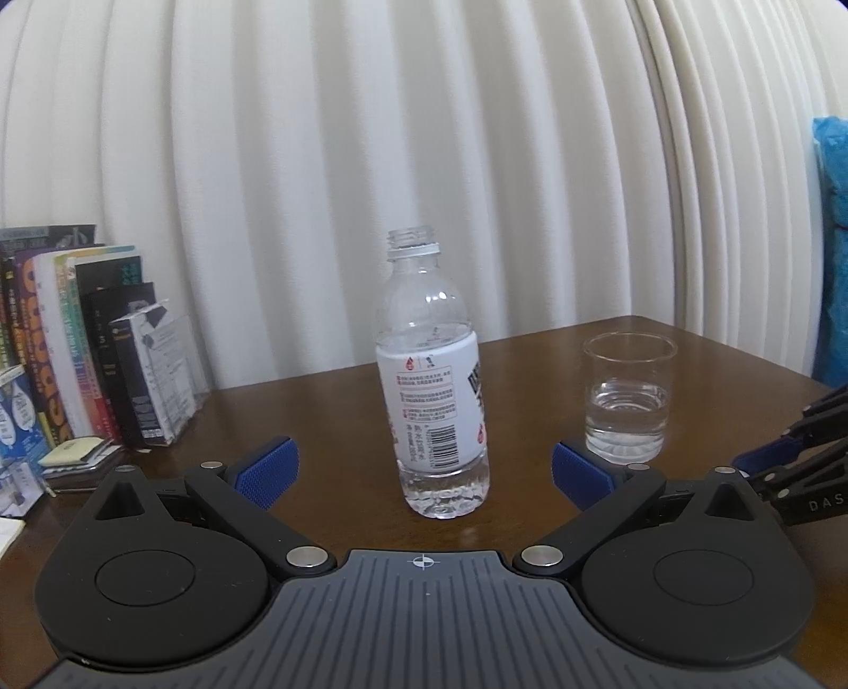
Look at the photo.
- Estimate the bottle's real width, not how big it looks in the image. I need it in millimeters.
= 56
- Depth reading at the bottle in millimeters?
= 208
